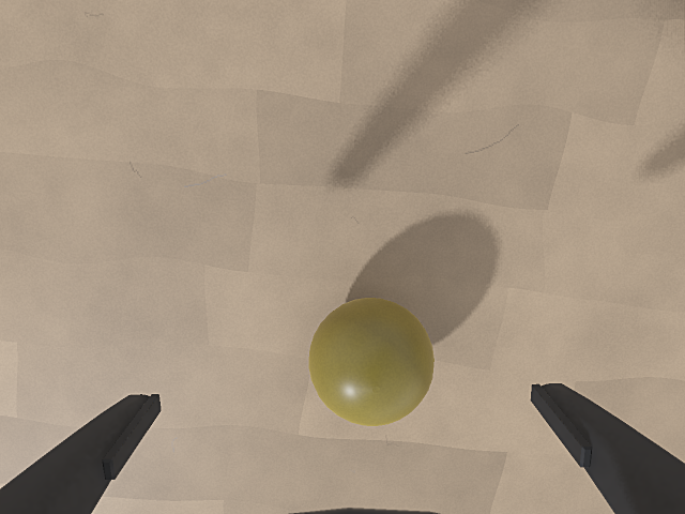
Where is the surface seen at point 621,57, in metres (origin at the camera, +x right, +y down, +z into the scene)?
(0.104, -0.075, 0.177)

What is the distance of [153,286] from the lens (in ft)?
0.629

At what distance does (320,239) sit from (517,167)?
0.269 feet

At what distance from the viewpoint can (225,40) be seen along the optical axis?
0.174 metres

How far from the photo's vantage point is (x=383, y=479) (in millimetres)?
211

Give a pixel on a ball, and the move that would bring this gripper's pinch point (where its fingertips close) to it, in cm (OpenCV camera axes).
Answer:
(371, 361), offset (0.9, -0.6, 1.9)

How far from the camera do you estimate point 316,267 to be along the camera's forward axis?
19.1 centimetres

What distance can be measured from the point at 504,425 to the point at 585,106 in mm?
135

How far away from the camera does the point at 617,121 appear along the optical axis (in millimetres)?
181

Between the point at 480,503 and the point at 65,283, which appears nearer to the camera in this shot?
the point at 65,283

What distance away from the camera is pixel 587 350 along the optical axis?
0.656 ft

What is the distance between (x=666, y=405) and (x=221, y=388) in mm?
193

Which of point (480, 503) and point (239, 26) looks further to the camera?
point (480, 503)

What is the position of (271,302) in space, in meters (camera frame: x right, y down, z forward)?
(-0.029, 0.019, 0.194)

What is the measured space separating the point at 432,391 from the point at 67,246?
0.161 m

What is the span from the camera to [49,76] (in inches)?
6.90

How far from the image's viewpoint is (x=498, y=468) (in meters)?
0.210
